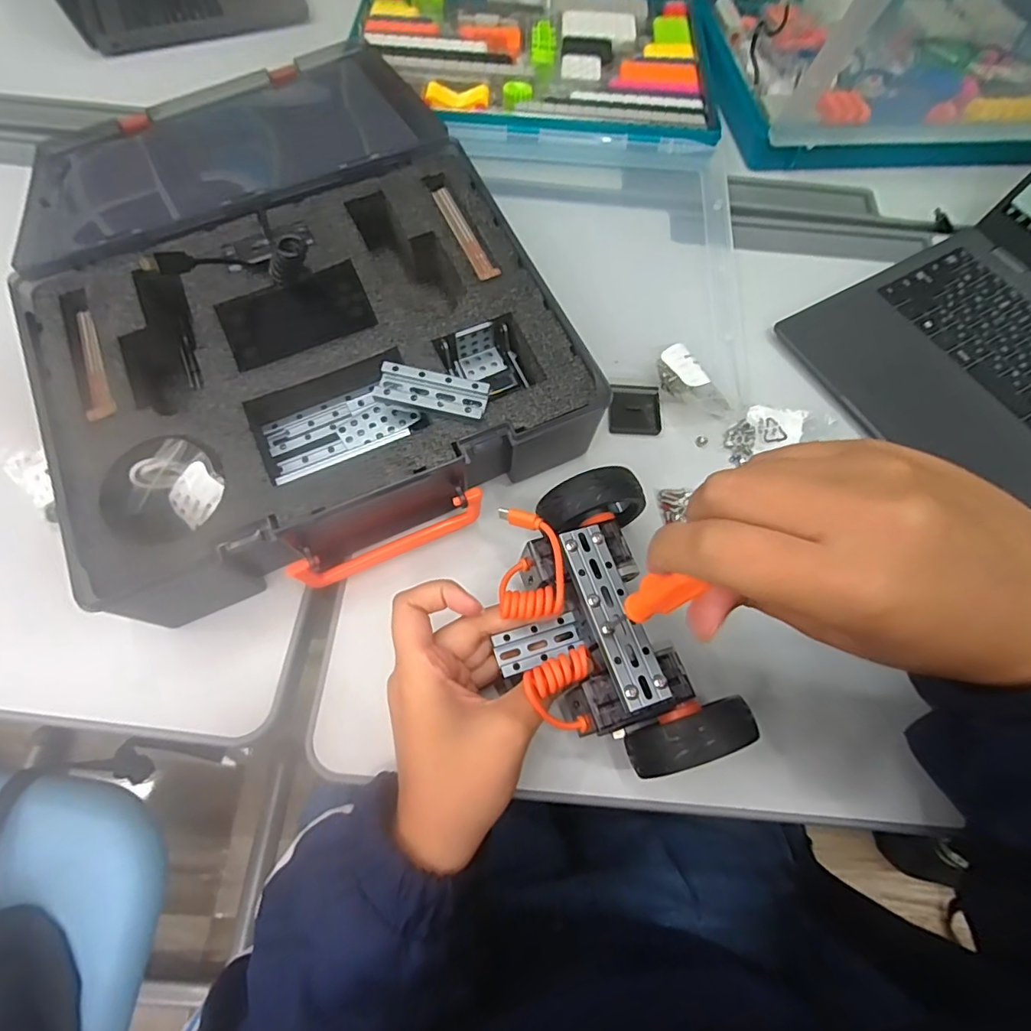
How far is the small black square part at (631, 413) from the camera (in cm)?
39.9
